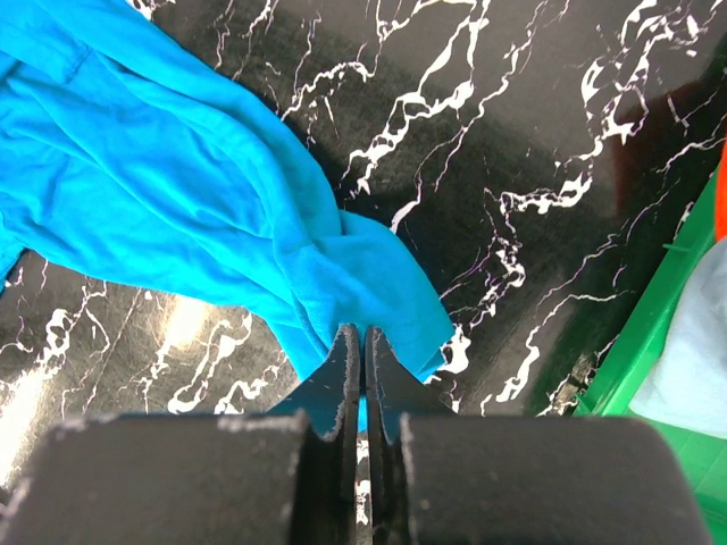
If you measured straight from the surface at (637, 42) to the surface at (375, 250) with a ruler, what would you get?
~228 mm

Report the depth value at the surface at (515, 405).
~352 mm

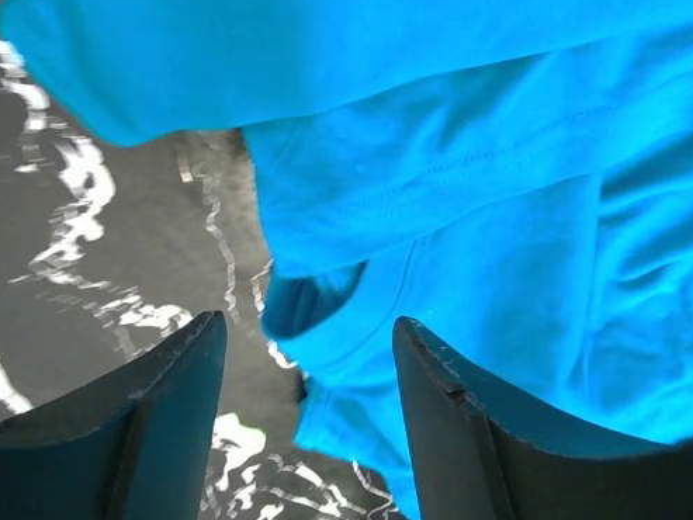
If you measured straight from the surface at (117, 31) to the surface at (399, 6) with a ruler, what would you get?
~80 mm

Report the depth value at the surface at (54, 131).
~194 mm

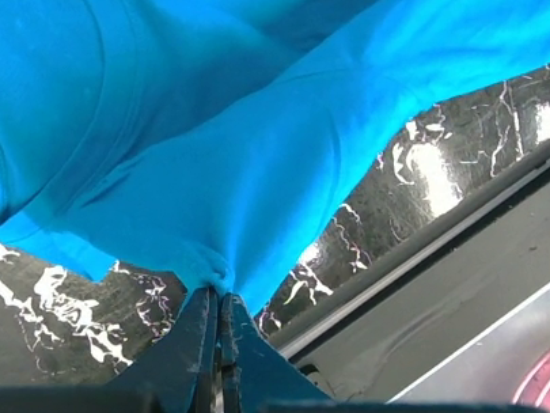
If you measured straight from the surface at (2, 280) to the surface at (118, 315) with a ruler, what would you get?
~79 mm

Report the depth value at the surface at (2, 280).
~300 mm

